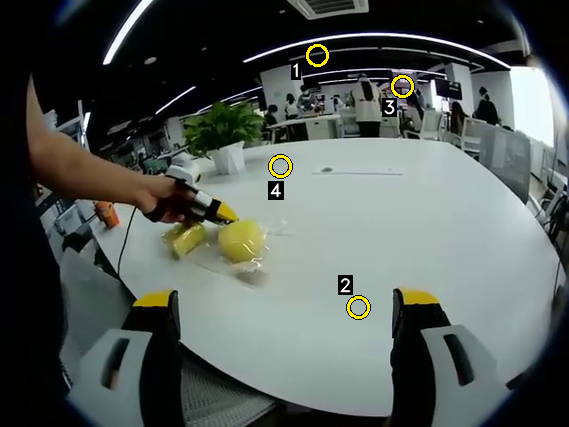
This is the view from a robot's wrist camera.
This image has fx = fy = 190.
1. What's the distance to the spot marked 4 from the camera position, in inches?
29 inches.
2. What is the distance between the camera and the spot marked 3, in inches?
83 inches.
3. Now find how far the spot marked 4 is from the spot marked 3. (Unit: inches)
118 inches.
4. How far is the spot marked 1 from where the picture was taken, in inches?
156 inches.
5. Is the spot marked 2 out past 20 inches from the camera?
No.
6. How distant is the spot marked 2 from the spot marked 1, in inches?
234 inches.
